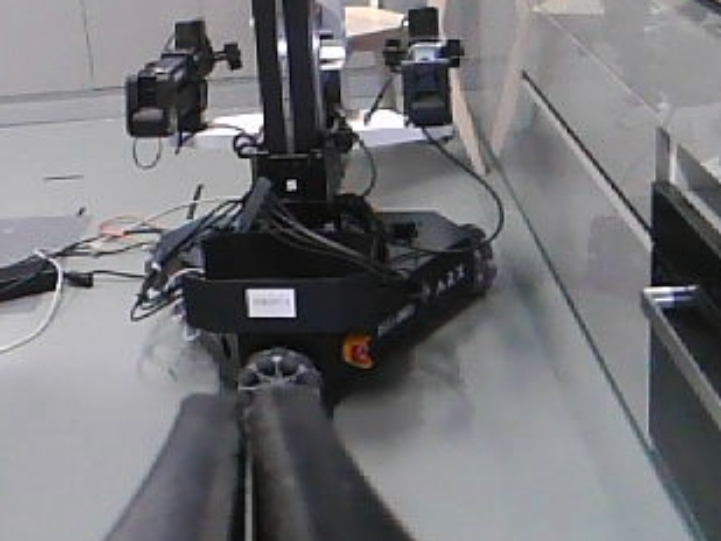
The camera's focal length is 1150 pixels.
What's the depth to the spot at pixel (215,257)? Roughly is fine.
About 209 cm
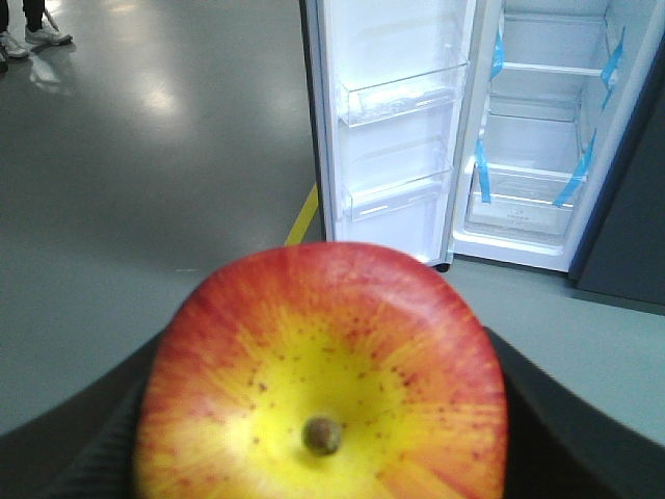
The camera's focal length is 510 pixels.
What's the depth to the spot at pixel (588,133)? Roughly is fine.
About 146 cm
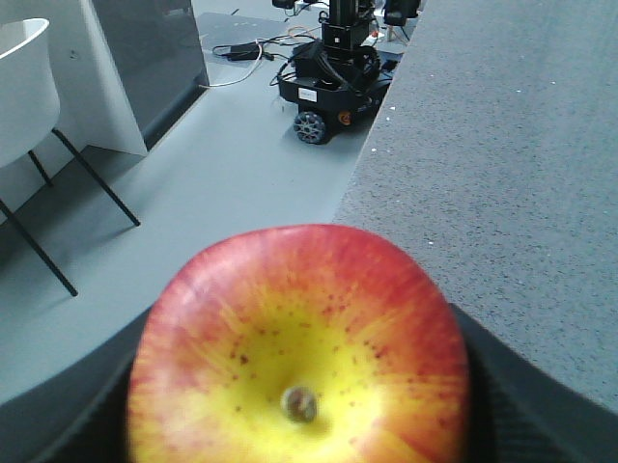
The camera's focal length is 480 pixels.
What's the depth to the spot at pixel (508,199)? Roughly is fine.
About 63 cm
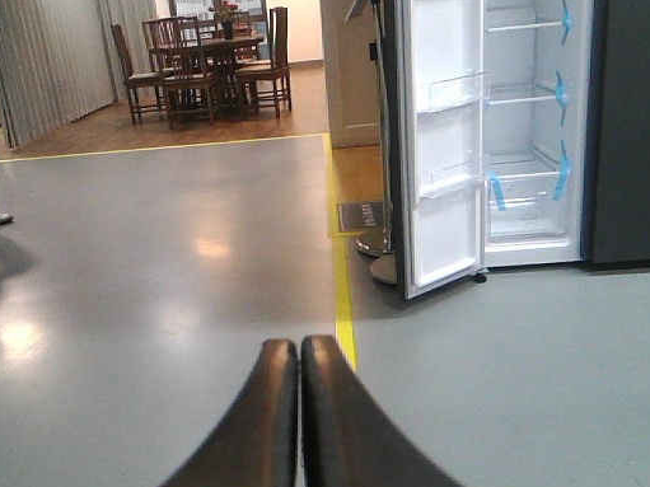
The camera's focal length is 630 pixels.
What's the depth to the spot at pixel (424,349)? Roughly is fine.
About 189 cm
